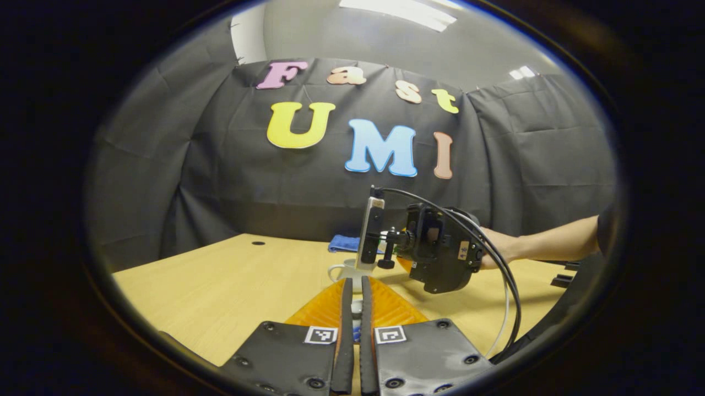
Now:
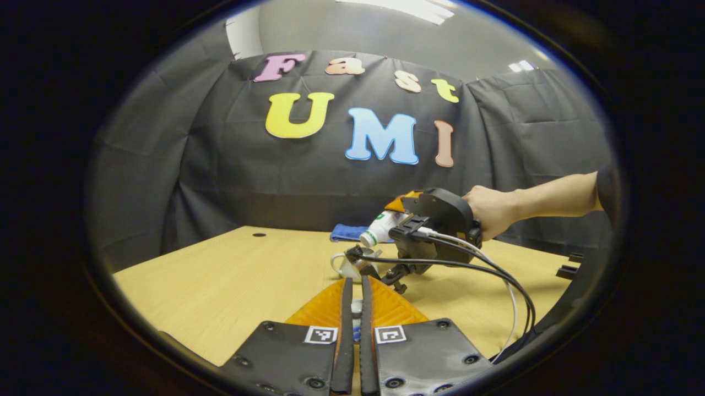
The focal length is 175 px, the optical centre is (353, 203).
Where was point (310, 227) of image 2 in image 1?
[309, 237]
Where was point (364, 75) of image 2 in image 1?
[365, 85]
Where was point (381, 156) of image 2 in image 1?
[380, 168]
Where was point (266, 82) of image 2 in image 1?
[269, 90]
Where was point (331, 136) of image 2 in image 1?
[332, 147]
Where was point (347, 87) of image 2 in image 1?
[348, 97]
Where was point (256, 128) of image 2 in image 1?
[258, 137]
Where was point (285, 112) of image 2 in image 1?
[287, 121]
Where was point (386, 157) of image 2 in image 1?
[385, 169]
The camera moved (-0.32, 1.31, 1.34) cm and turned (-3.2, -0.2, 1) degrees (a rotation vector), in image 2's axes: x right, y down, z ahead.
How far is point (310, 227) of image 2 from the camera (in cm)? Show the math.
Same point in image 1: (309, 237)
Lens distortion: small
Corrected for the turn = (309, 237) rotated by (3.2, 0.2, -1) degrees = (311, 228)
Parallax in x = 311 - 310 = 1 px, too small to triangulate
Depth by eye ≈ 86.0 cm
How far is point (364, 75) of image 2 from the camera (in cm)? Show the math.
Same point in image 1: (365, 85)
Lens distortion: too large to triangulate
Depth by eye ≈ 84.2 cm
